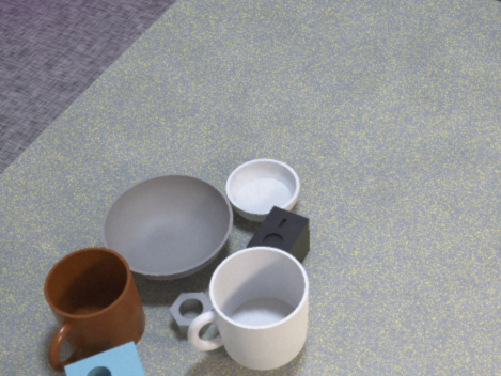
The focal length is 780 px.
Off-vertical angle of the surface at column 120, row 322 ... 0°
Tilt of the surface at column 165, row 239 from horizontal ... 0°
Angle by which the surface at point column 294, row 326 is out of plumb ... 1°
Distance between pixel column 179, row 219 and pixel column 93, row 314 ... 196 mm
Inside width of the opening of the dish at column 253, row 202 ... 77 mm
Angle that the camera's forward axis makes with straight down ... 42°
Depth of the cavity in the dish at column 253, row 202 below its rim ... 23 mm
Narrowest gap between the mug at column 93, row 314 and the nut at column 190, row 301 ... 27 mm
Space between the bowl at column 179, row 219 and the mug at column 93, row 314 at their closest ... 7 mm
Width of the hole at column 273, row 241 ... 21 mm
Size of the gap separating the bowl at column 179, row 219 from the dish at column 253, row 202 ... 8 mm
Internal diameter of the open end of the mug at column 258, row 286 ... 87 mm
